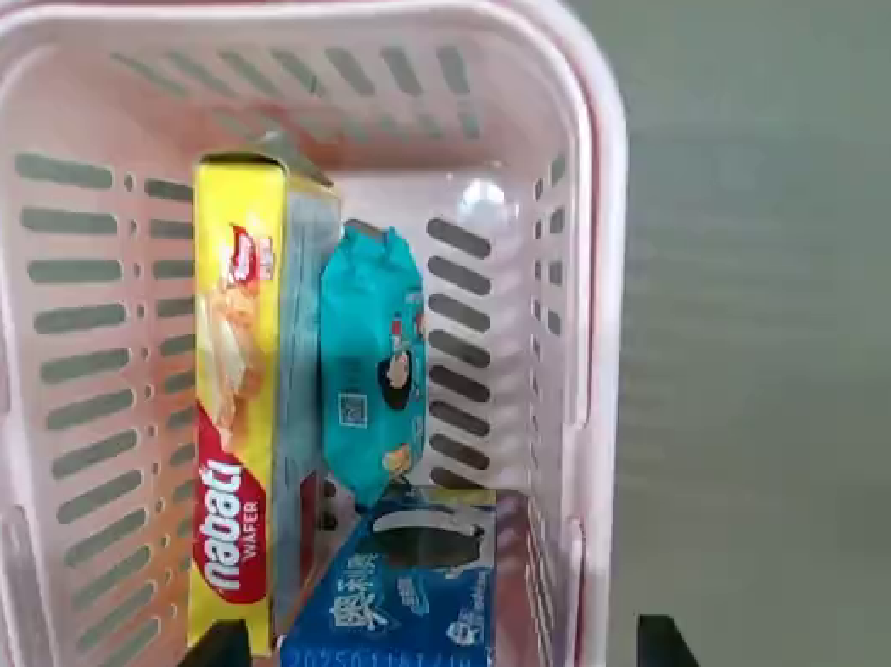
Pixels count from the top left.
### How far must the end effector move forward until its tips are level with the yellow packet located at <238, 440>?
[A] 9.6 cm
[B] 14.0 cm
[A] 9.6 cm

### What left-right and up-down translation of the end effector aligns it with the yellow packet located at <238, 440>, leaving depth alone?
[A] right 8.6 cm / down 2.5 cm
[B] left 8.6 cm / up 2.5 cm
[C] right 8.6 cm / up 2.5 cm
[D] left 8.6 cm / down 2.5 cm
[B] left 8.6 cm / up 2.5 cm

### Measure the sideways offset of the blue packet located at <391, 661> from the jaws.
Left 1.7 cm.

### How far apart are the fingertips and the teal packet located at <374, 381>?
[A] 9.7 cm
[B] 15.1 cm
[C] 6.3 cm
[B] 15.1 cm

### How far must the jaws travel forward to reach the level of the blue packet located at <391, 661>?
1.8 cm.

